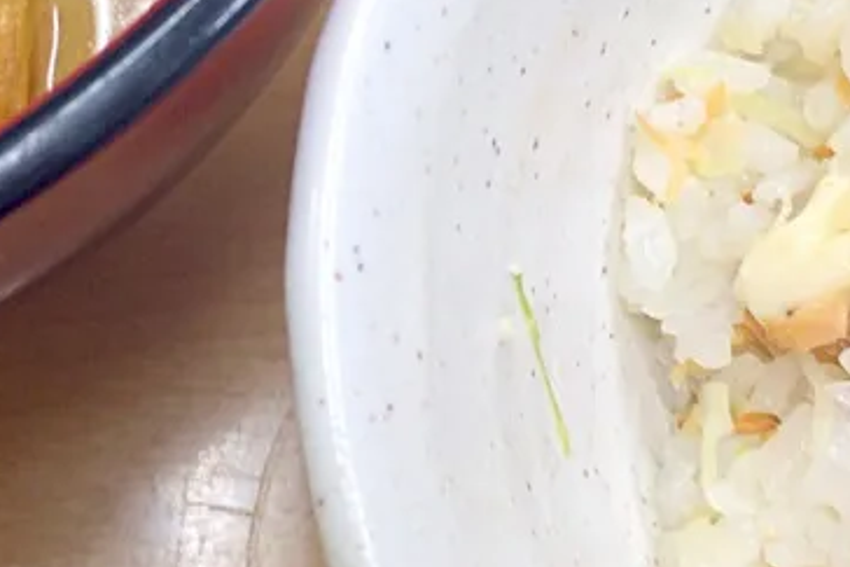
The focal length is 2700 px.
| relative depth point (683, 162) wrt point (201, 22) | 1.4 inches |
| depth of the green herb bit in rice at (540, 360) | 7.4 inches |
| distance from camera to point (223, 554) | 8.1 inches |
